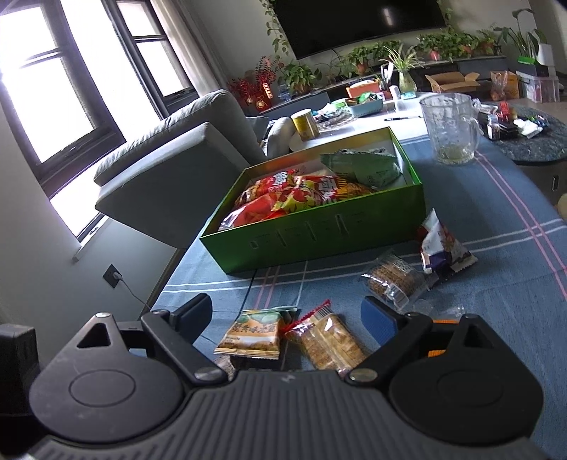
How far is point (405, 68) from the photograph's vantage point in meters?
0.977

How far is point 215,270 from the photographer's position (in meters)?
0.378

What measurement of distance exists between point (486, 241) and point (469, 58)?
101.91 inches

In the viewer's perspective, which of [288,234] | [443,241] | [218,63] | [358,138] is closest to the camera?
[443,241]

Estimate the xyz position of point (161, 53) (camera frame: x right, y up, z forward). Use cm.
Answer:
(-111.3, 161.9, 174.4)

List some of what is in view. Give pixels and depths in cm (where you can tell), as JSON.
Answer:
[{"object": "glass jug", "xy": [452, 131]}, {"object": "yellow packet", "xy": [253, 333], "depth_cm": 23.8}, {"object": "white-and-red bag", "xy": [443, 244], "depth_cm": 20.2}, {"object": "small clear biscuit pack", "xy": [392, 280]}, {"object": "cracker packet", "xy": [326, 340], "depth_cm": 19.4}, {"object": "grey armchair", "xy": [177, 166], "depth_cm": 62.7}]

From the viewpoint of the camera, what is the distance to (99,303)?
917 mm

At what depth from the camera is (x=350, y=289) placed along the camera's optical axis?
0.254 meters

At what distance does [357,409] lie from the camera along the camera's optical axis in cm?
4.4

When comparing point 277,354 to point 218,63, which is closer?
point 277,354

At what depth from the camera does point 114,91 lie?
1287 mm

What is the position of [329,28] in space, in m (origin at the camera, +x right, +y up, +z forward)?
(0.390, 1.898, 1.840)

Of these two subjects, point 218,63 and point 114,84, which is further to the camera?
point 218,63

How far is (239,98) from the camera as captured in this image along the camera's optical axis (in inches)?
88.06

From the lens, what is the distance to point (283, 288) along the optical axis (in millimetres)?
294

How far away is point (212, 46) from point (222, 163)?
7.250ft

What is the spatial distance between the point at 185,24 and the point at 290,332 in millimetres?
2658

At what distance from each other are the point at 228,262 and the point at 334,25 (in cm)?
249.9
